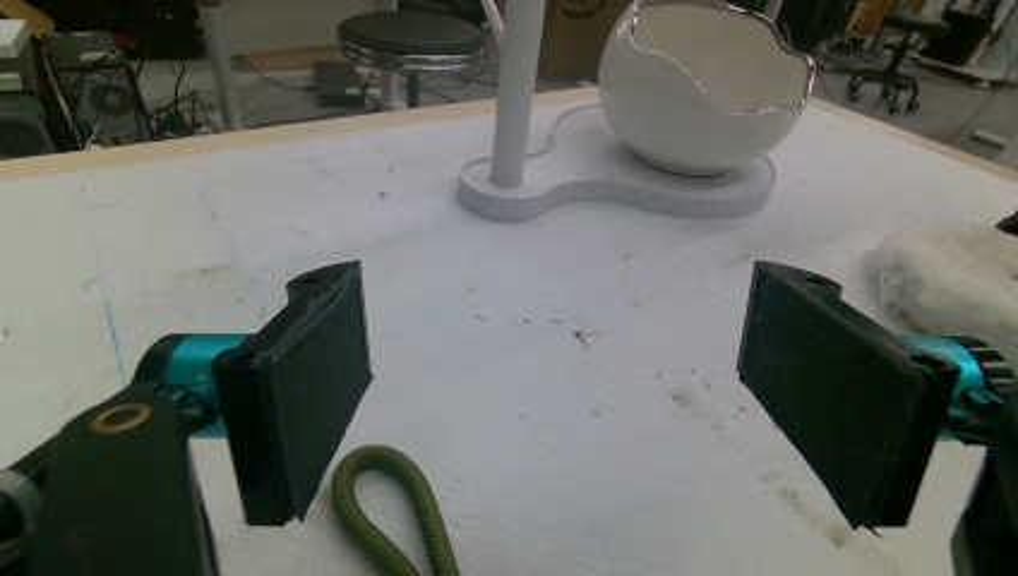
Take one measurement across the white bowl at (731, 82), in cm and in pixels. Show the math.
Actual size ~ 12.4 cm
Edge pixels: (604, 56), (796, 120)
Size in the image = sqrt((796 - 604)**2 + (120 - 56)**2) = 202 px
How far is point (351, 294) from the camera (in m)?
0.10
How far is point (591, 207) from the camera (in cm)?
33.7
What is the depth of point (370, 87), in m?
2.14
